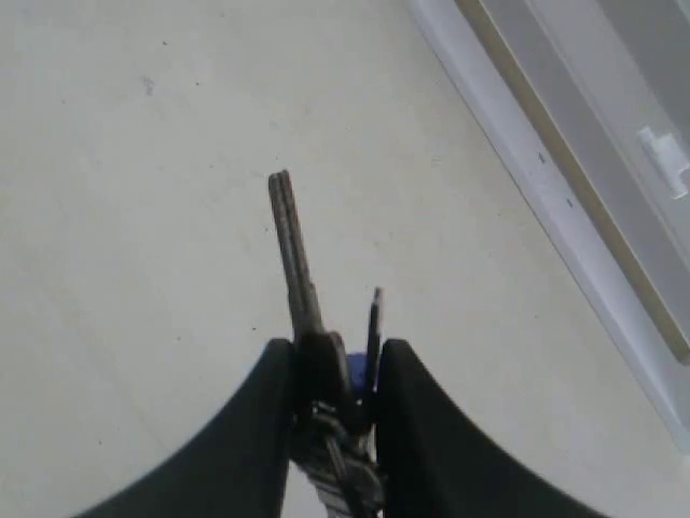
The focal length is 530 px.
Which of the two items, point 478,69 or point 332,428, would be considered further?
point 478,69

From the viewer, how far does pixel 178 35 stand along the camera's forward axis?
0.839 ft

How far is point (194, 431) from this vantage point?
23.0 centimetres

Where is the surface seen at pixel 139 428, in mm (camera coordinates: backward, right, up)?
(-224, -85, -80)

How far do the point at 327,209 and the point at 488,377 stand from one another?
0.396 ft

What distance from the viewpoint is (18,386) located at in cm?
21.4

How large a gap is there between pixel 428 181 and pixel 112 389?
0.180 meters

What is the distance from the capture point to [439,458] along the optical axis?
0.072 m

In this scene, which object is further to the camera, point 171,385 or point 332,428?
point 171,385

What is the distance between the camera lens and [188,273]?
240 millimetres

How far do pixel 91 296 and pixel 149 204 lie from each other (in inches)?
1.82

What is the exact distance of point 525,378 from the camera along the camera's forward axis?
0.929ft

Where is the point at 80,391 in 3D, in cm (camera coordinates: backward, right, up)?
(-22.0, -10.8, -6.3)

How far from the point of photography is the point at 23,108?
230 mm

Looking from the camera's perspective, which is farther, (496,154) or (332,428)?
(496,154)

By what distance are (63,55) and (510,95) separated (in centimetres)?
22.1

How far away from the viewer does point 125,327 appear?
22.9cm

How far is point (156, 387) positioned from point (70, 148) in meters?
0.110

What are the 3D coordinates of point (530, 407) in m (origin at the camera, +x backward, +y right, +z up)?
(-0.281, 0.099, -0.089)

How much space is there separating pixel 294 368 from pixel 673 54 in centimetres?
17.2

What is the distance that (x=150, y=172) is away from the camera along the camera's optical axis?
0.794ft
